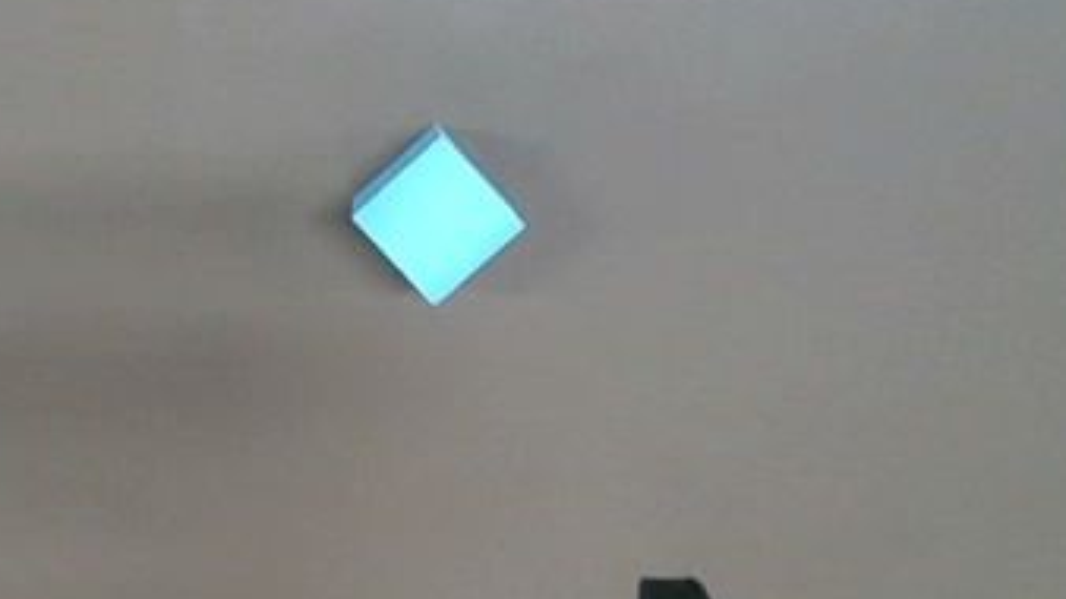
How broad is the blue block at x=433, y=215? Round it.
The blue block at x=433, y=215: about 6 centimeters.
